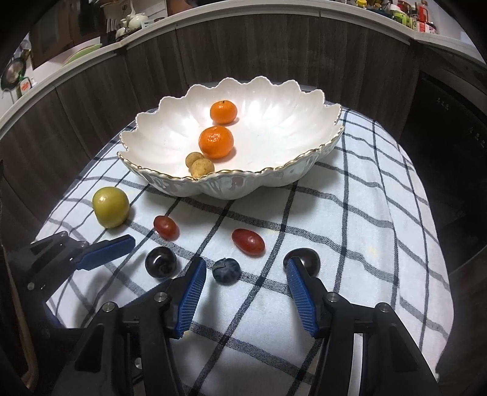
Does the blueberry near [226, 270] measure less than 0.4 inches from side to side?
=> No.
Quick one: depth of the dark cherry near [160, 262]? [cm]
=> About 13.4 centimeters.
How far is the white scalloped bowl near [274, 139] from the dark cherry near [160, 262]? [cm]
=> About 21.1 centimeters.
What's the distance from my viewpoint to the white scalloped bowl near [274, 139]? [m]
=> About 0.249 meters.
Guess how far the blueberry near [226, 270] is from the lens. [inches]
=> About 5.3 inches.
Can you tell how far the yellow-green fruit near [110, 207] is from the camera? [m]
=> About 0.159 meters.
